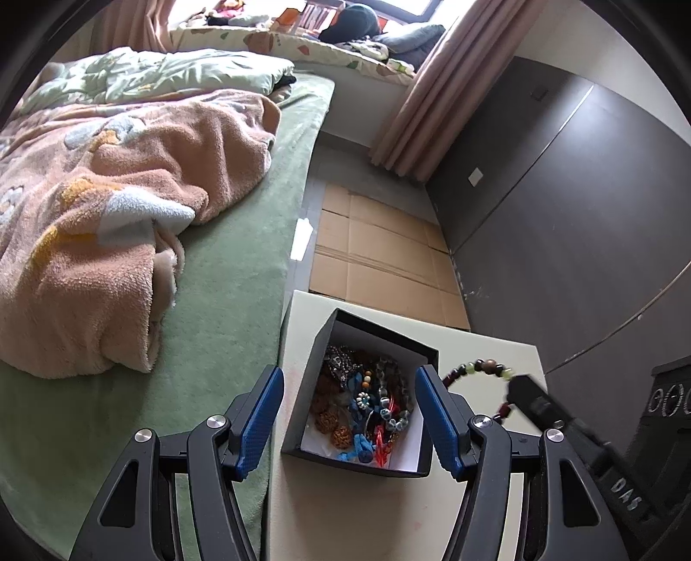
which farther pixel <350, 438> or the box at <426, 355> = the box at <426, 355>
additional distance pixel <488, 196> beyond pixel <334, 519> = 892 mm
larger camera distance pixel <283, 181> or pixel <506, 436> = pixel <283, 181>
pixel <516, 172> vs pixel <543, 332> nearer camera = pixel <543, 332>
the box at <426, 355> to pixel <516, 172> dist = 1113 mm
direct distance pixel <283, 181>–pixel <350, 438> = 370 mm
